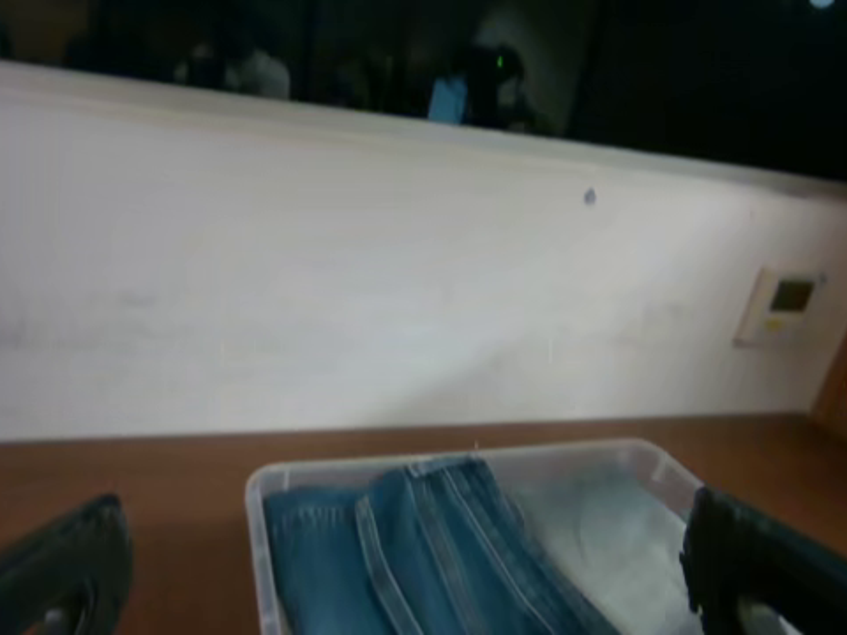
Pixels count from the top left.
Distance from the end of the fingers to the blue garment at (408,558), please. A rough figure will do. The gap from the gripper tips to the blue garment at (408,558) is around 31 centimeters.
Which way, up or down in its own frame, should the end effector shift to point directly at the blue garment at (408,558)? In the gripper frame, pointing straight at the blue garment at (408,558) requires the gripper to move down.
